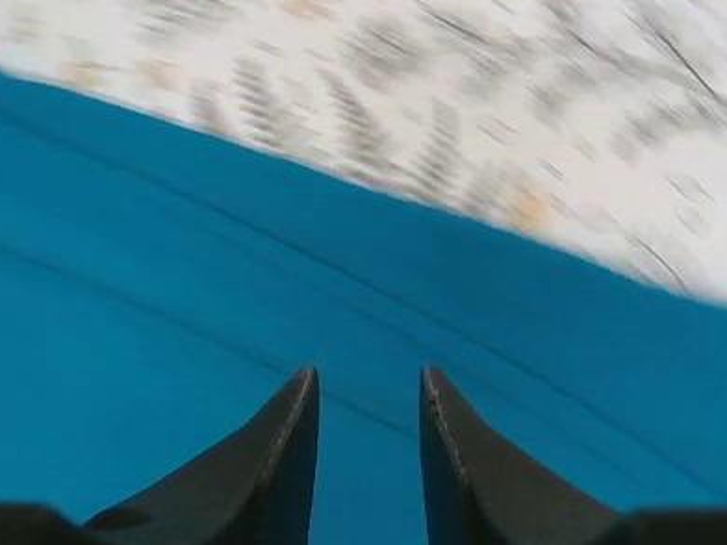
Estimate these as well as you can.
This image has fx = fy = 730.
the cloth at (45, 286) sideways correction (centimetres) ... 12.5 left
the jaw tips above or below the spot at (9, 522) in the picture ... above
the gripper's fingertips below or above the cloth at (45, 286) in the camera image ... below
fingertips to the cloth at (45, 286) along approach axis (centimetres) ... 9.8
